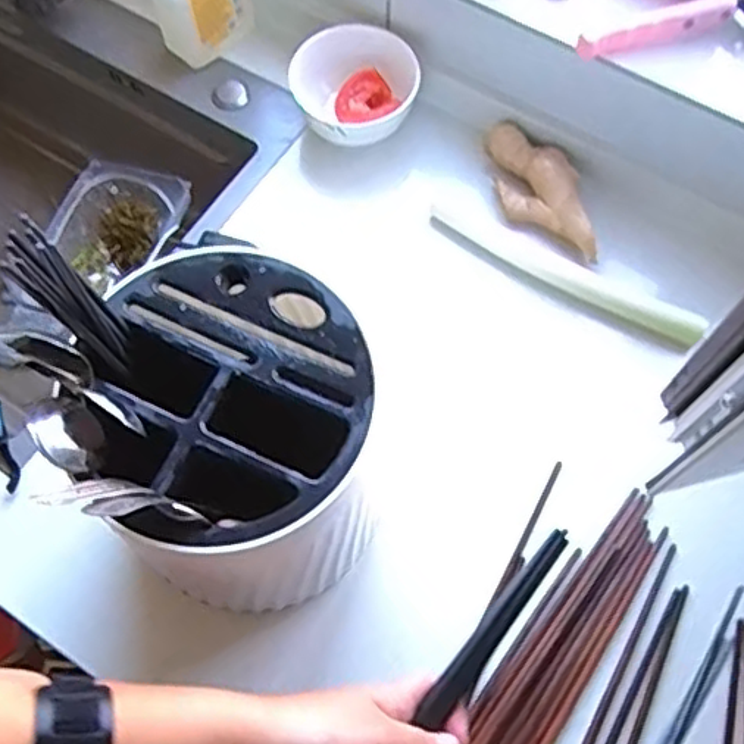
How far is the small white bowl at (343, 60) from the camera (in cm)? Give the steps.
Opposite edges: (288, 83), (420, 83)
Real span ≈ 12.2 cm
Span in the image = 420 − 288 = 132 px
Focal length ≈ 820 px
Depth = focal length × real span / span in the image = 820 × 12.2 / 132 = 75.8 cm
